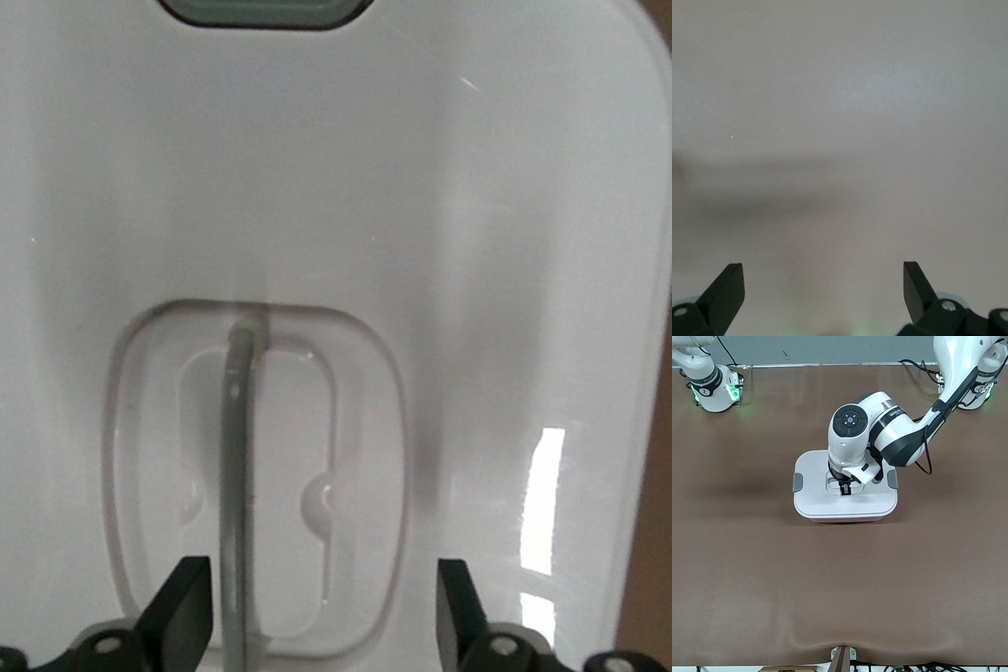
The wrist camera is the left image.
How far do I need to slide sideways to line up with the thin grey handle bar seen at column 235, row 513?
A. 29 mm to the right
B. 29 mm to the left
B
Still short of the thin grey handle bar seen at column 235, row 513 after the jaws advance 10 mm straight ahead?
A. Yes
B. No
A
